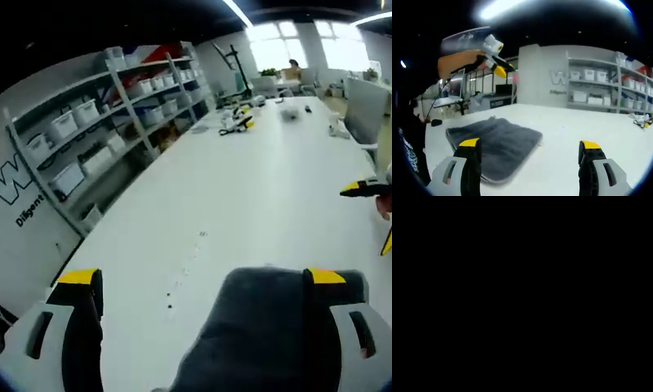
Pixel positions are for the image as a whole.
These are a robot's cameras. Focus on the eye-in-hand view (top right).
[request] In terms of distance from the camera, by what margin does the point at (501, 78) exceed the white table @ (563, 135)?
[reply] 3700mm
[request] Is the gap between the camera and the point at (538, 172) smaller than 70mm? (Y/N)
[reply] N
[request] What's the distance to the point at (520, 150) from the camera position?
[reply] 251mm
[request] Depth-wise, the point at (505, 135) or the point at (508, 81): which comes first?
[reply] the point at (505, 135)
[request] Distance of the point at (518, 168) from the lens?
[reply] 178mm
